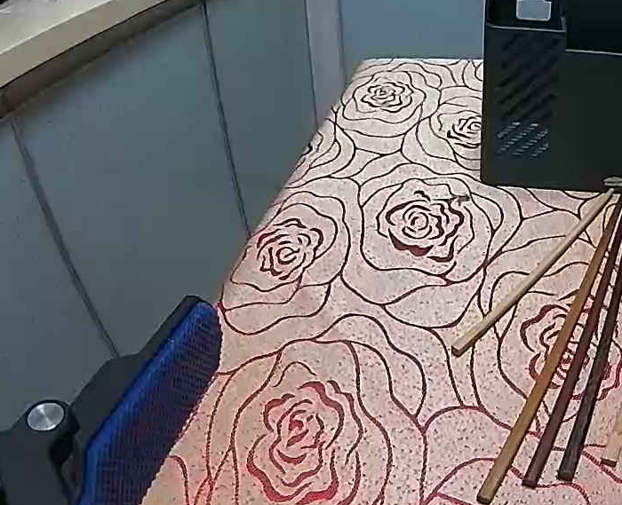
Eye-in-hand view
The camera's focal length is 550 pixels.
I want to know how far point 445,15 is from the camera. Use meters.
1.136 m
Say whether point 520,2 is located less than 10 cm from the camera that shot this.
no
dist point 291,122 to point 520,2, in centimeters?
99.8 cm
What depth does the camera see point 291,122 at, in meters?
1.285 m
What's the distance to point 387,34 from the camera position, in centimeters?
122.0 cm
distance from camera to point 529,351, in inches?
10.8 in
